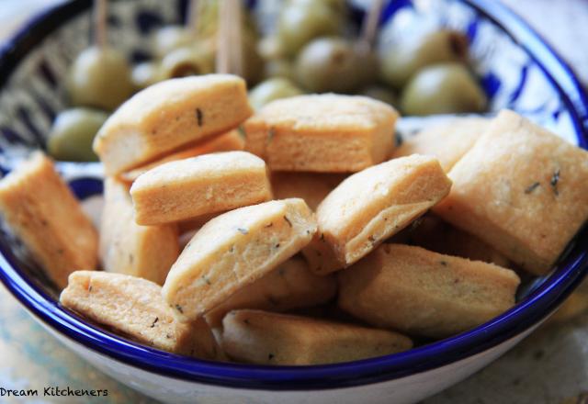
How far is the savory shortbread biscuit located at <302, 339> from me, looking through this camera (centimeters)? About 16.4 centimeters
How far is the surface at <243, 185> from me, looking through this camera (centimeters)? About 16.6 centimeters
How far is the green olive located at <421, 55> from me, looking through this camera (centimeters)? About 26.2 centimeters
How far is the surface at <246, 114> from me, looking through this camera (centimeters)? About 18.6 centimeters
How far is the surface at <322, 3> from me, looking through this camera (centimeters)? About 27.7 centimeters
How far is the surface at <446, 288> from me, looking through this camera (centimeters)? About 16.8 centimeters
